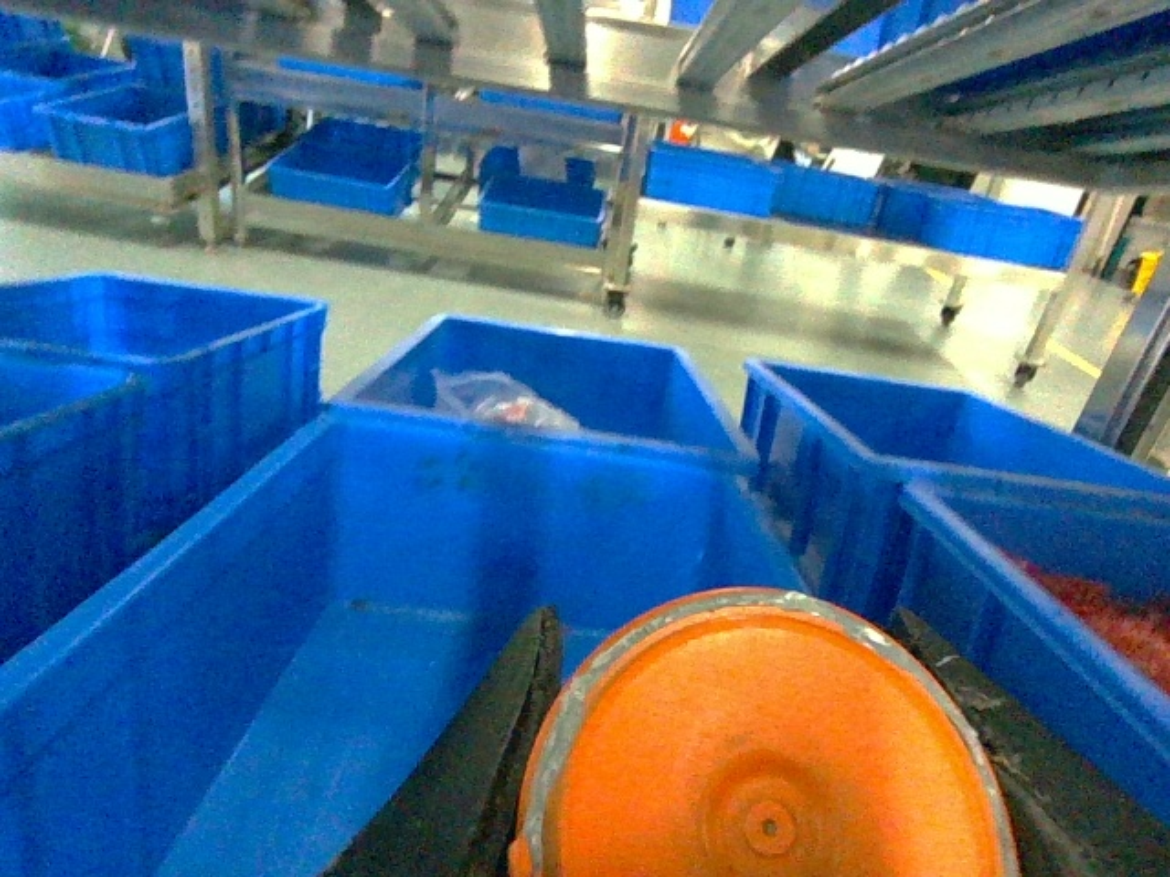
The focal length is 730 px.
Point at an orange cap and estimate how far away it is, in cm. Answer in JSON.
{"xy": [768, 750], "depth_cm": 6.5}
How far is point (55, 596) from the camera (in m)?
0.517
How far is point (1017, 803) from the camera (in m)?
0.064
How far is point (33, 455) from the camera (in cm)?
46.8
